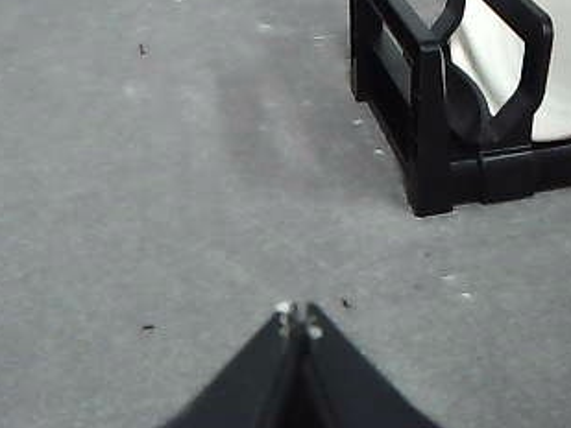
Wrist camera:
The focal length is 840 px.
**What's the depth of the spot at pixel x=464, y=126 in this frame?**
Depth: 14.8 in.

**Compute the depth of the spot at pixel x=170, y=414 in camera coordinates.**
Its depth is about 10.8 in.

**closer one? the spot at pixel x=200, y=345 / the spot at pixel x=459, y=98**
I'd say the spot at pixel x=200, y=345.

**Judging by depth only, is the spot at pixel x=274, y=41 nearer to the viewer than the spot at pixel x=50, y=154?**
no

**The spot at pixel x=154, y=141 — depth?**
I'd say 16.5 in.

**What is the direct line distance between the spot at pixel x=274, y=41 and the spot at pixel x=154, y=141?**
Around 5.2 in.

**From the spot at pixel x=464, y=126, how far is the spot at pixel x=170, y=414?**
Around 7.3 in.

